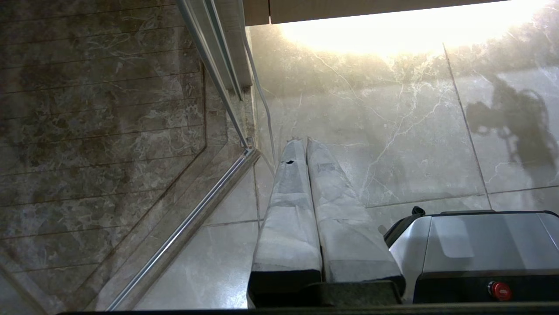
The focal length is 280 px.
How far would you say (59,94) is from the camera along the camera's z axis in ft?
2.56

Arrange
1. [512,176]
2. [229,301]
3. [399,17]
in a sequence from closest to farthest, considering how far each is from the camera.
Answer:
[229,301], [512,176], [399,17]

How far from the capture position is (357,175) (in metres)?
0.73

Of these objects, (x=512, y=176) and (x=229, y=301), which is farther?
(x=512, y=176)

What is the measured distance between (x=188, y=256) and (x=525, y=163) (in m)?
0.88

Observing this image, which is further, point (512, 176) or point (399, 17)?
point (399, 17)

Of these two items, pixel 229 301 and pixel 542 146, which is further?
pixel 542 146

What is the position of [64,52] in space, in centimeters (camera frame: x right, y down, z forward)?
(-62.4, -32.2, 81.9)

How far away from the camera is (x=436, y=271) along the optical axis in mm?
441

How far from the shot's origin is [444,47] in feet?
2.69

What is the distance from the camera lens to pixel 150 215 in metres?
0.69

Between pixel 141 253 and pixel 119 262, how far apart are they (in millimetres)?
58

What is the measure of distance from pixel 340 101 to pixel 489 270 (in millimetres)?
503

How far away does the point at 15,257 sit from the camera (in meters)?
0.68

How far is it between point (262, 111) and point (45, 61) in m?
0.65

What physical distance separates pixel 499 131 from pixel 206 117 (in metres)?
0.78

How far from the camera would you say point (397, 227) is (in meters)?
0.49

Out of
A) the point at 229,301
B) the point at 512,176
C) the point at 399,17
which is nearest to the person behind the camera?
the point at 229,301

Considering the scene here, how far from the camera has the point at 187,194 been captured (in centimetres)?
69.8

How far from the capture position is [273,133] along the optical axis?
0.76 m

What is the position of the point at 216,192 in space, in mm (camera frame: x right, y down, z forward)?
(-152, 69, 687)

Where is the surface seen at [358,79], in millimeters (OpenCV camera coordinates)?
(220, -236, 795)

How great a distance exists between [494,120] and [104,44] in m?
1.12
